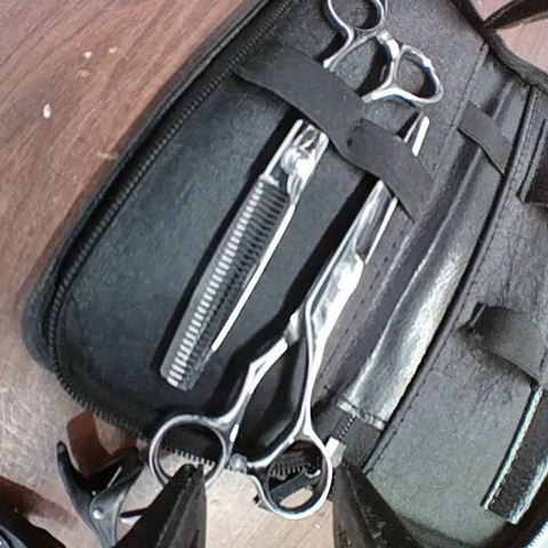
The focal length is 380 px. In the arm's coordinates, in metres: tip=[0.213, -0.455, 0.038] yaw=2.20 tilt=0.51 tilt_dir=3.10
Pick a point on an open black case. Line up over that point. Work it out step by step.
Open black case: at (119, 308)
Going straight down, the gripper lands at: (251, 457)
Offset right in the image ≈ -0.035 m
Offset up in the image ≈ 0.047 m
Image right, in the arm's axes = (cos(yaw), sin(yaw)) = (cos(2.20), sin(2.20)) = (-0.589, 0.808)
Image up, in the arm's axes = (-sin(yaw), cos(yaw)) = (-0.808, -0.589)
Move = offset right * image right + offset up * image up = -0.035 * (-0.589, 0.808) + 0.047 * (-0.808, -0.589) = (-0.017, -0.056) m
New position = tip + move = (0.213, -0.455) + (-0.017, -0.056) = (0.196, -0.511) m
Length of the move = sqrt((-0.017)^2 + (-0.056)^2) = 0.059 m
Lined up before the move (within 0.02 m)? 0.059 >= 0.02, so no
